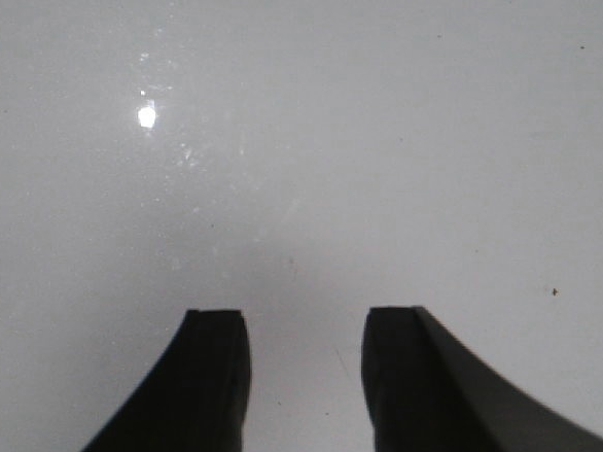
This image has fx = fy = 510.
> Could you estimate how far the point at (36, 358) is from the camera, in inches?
Approx. 10.6 in.
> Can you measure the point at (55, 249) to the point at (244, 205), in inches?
Approx. 4.3 in.
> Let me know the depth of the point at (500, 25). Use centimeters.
Approx. 35.2 cm.
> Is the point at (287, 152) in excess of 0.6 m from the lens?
No.
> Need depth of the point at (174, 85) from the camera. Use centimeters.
Approx. 32.4 cm.
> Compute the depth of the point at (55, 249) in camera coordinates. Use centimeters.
Approx. 28.7 cm.
